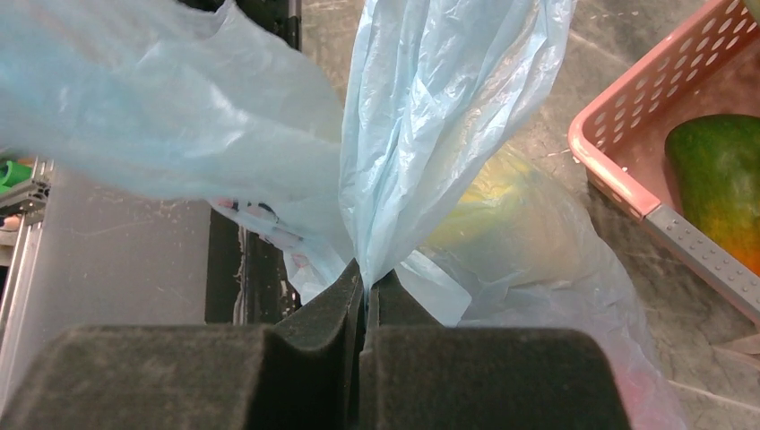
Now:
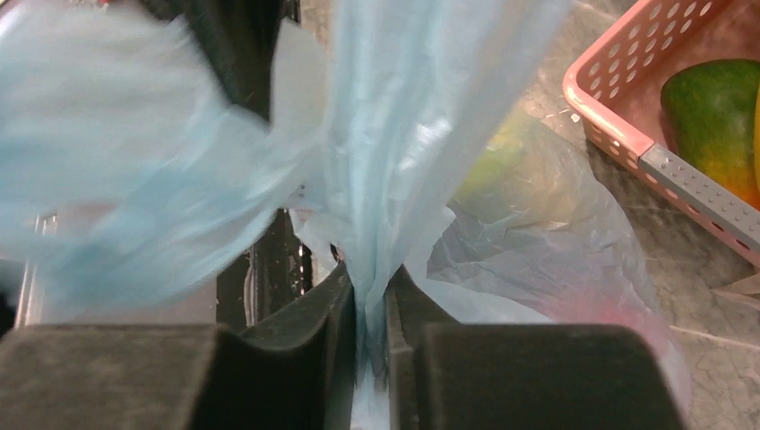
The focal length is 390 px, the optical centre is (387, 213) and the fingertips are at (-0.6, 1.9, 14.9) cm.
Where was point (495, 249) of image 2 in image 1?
[496, 307]
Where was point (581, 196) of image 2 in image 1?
[583, 254]
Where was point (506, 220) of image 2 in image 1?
[508, 279]
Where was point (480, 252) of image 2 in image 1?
[481, 310]
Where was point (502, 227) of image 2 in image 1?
[503, 287]
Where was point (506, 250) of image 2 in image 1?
[508, 309]
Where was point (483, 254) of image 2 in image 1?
[484, 312]
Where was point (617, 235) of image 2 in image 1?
[619, 293]
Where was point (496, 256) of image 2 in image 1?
[497, 314]
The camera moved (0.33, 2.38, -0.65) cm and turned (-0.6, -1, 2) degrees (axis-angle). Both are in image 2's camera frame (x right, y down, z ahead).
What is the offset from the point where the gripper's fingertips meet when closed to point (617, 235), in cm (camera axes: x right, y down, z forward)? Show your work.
In image 1: (619, 293)
Lens distortion: small
Corrected for the turn = (619, 293) rotated by (0.6, 1, -2) degrees = (630, 281)
Shift in y = 281 − 235 = 46 px
Pixels from centre = 281 − 213 = 68 px
Depth = (focal length × move down − pixels from centre × move ahead) ÷ shift = (390 × 2.38 − 68 × (-0.65)) ÷ 46 = (928.2 − (-44.2)) ÷ 46 = 972.4 ÷ 46 = 21.1 cm
Right of the camera ≈ 12.6 cm
Down from the camera ≈ 1.2 cm
Offset = (right, down, depth) − fingertips = (12.6, 1.2, 21.1) − (-0.6, 1.9, 14.9) = (13.2, -0.7, 6.2) cm
Between the fingers? no
